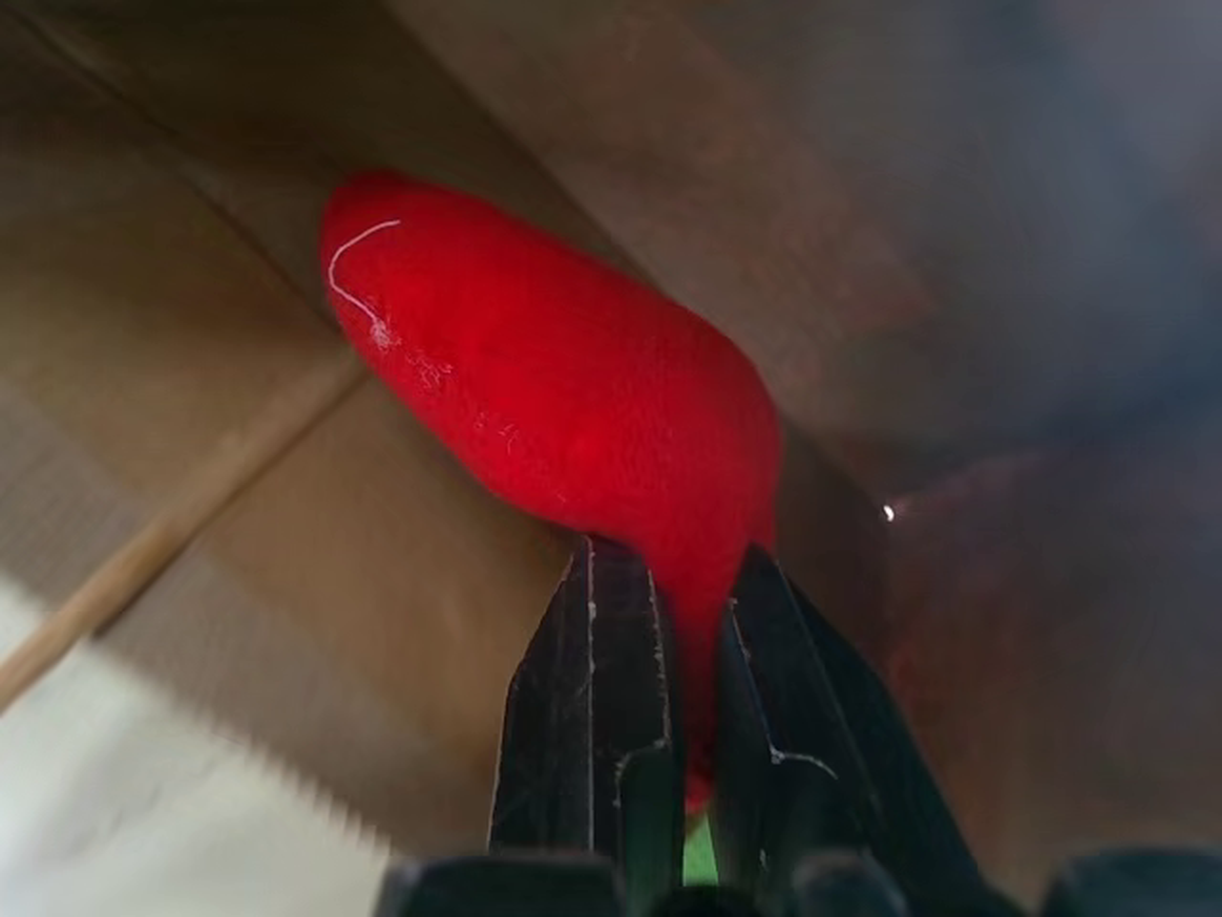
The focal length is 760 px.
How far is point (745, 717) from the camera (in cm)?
6.8
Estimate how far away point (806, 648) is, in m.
0.071
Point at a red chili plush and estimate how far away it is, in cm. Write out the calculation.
Pixel: (592, 400)
Opposite edges: (511, 504), (731, 344)
Size in pixels = √((731 − 511)² + (504 − 344)²) = 272 px
Physical size ≈ 3.4 cm
Distance from the camera = focal length × physical size ÷ size in pixels = 760 × 3.4 ÷ 272 = 9.5 cm
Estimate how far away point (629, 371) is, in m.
0.089
